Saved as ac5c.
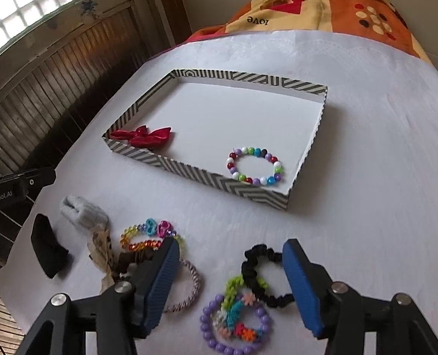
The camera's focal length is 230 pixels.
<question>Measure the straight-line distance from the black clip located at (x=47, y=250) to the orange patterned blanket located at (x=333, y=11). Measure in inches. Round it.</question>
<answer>about 31 inches</answer>
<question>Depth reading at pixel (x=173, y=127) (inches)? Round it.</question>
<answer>about 15 inches</answer>
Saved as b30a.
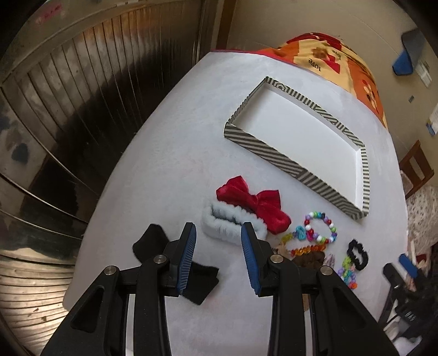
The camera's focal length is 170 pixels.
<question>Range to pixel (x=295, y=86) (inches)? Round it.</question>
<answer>about 15 inches</answer>
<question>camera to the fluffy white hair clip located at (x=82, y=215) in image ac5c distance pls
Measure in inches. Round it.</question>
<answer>about 10 inches</answer>
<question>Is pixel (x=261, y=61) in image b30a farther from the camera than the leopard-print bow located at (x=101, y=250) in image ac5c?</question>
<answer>yes</answer>
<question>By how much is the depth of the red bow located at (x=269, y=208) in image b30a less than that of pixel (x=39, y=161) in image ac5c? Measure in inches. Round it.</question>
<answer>9 inches</answer>
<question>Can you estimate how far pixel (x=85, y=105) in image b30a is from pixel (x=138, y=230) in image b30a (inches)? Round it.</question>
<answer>about 10 inches</answer>
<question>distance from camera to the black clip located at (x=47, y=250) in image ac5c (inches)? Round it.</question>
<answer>about 10 inches</answer>
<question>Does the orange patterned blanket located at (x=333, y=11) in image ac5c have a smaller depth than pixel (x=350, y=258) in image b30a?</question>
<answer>no</answer>
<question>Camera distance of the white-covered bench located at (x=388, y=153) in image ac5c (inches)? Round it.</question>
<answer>about 10 inches</answer>
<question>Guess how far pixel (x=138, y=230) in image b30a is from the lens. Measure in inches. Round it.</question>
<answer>about 8 inches</answer>
